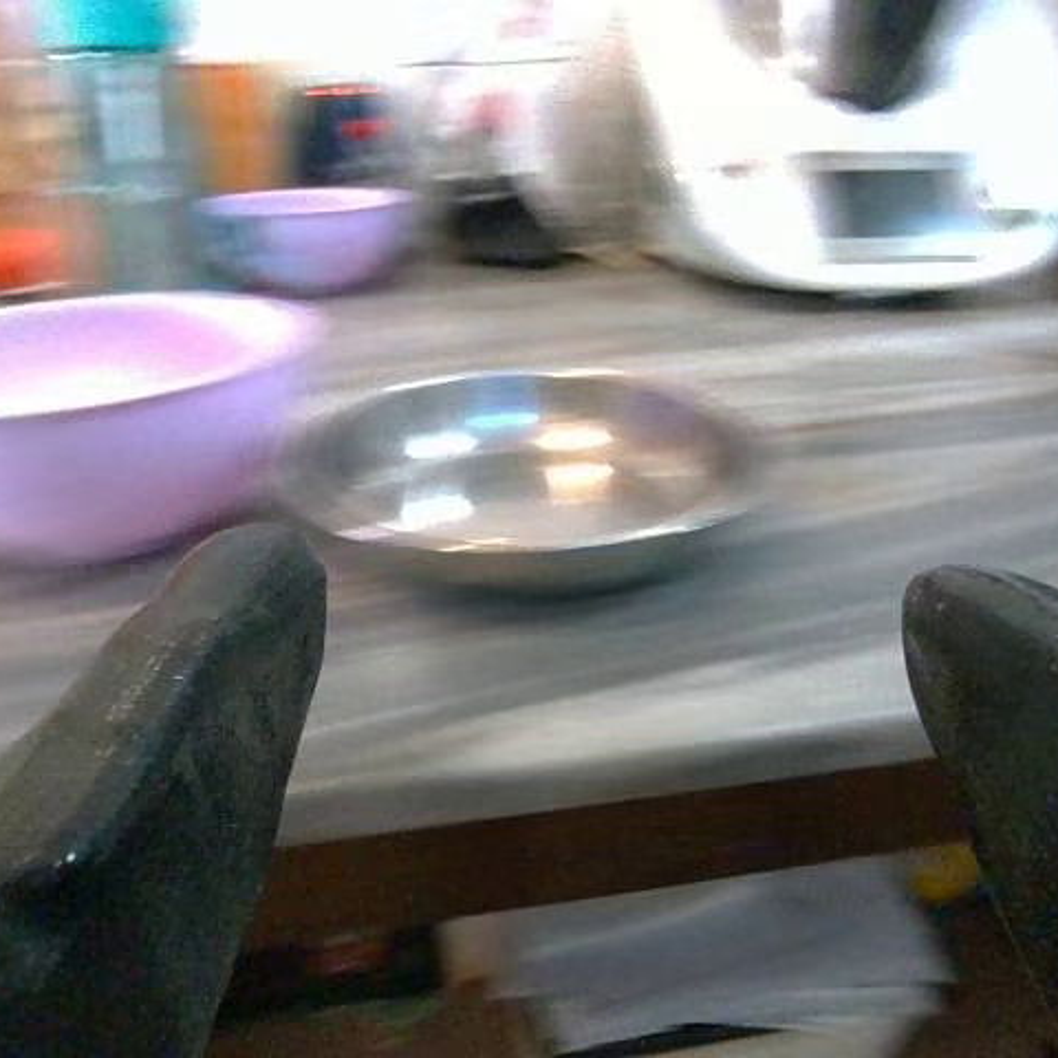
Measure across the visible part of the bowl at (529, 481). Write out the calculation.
Real span: about 15.0 cm
Opposite edges: (278, 481), (752, 481)
Span in pixels = 752 - 278 = 474 px
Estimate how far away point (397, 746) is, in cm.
21.2
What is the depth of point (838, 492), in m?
0.334
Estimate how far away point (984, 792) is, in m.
0.084
